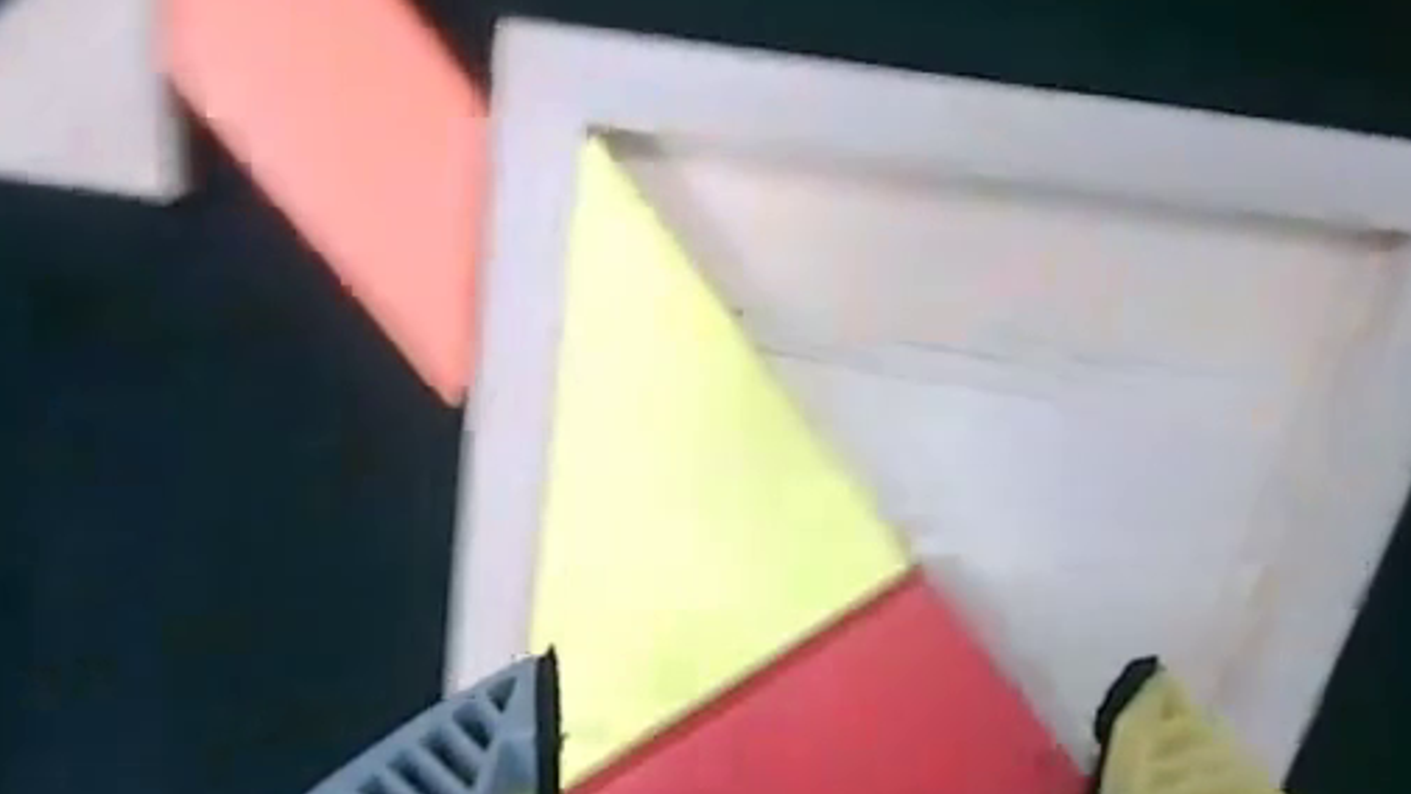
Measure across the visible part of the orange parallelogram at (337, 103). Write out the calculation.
Physical size ≈ 2.7 cm
Edges: (253, 173), (428, 29)
Apparent size = sqrt((428 - 253)^2 + (173 - 29)^2) = 227 px
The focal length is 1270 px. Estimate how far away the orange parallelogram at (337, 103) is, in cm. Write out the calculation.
Depth = focal length * physical size / apparent size = 1270 * 2.7 / 227 = 15.1 cm
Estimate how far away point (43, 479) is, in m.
0.170
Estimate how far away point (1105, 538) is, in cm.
17.3
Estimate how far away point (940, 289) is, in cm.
15.8
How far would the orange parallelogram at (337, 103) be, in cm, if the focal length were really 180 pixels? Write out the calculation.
Depth = focal length * physical size / apparent size = 180 * 2.7 / 227 = 2.1 cm
